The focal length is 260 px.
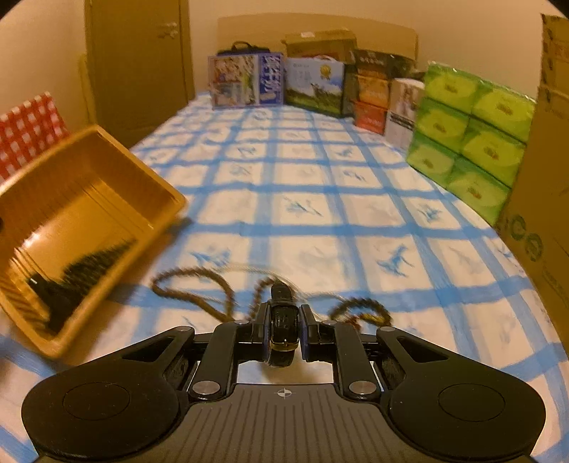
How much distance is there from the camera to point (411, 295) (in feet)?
0.889

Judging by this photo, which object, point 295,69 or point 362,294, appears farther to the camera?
point 295,69

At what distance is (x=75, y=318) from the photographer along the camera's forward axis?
195 mm

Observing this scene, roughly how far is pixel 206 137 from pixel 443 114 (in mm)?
591

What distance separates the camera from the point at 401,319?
0.811 feet

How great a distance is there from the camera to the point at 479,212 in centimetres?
40.0

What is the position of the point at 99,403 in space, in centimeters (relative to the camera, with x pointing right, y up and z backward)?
(-4.2, -3.8, -4.0)

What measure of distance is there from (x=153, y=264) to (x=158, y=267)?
0.035ft

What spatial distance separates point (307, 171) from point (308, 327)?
1.454 ft

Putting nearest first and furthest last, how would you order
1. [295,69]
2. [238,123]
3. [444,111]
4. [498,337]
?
[498,337] < [444,111] < [238,123] < [295,69]

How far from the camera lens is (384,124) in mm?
707

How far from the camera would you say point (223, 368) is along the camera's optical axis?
0.207 ft

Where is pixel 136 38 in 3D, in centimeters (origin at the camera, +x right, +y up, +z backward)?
(-111.3, 148.5, -139.1)

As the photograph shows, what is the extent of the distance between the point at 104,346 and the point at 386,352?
0.886ft

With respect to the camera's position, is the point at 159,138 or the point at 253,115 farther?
the point at 253,115

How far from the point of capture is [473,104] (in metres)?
0.364

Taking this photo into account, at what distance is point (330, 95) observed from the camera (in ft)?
2.737

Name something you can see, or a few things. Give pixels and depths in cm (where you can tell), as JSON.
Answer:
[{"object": "tilted tray", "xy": [81, 220], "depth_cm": 29.8}, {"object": "cardboard box", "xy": [545, 199]}, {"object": "brown bead strands", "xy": [199, 289]}, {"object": "black watch strap", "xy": [283, 321], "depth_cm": 11.6}]
